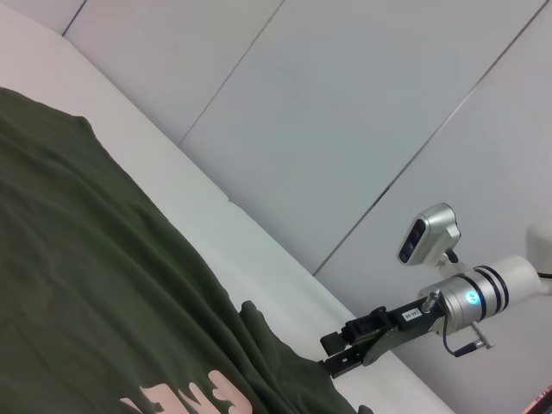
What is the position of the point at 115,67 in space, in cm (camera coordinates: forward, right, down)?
(110.0, -32.3, -29.7)

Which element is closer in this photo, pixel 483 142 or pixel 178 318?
pixel 178 318

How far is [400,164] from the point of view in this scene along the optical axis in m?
0.88

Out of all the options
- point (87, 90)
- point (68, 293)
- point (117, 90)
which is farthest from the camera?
point (117, 90)

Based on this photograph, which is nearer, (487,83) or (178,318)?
(178,318)

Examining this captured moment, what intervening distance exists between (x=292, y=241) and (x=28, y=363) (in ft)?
2.20

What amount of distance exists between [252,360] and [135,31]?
2.752 feet

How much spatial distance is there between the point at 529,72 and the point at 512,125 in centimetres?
8.4

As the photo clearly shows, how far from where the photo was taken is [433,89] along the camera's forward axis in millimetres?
863

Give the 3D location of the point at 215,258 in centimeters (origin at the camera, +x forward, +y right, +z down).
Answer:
(65.2, -6.9, 6.0)

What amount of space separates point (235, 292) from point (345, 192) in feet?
1.24

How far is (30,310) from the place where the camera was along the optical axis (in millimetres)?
337

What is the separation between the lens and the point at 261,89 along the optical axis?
3.205 ft

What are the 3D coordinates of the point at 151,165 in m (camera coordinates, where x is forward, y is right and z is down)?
(0.803, -0.182, -0.069)

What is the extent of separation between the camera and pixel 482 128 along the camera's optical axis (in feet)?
2.73

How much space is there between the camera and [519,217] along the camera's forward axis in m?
0.81

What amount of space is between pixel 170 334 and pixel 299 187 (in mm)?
551

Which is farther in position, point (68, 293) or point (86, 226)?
point (86, 226)

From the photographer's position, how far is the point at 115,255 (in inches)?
18.57

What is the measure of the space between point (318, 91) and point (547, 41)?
36.2 cm

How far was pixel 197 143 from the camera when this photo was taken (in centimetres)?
102.5

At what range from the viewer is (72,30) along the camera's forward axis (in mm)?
1138

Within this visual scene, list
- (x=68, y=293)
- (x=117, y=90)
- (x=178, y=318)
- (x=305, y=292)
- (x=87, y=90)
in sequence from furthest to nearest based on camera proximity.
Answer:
(x=117, y=90) → (x=87, y=90) → (x=305, y=292) → (x=178, y=318) → (x=68, y=293)
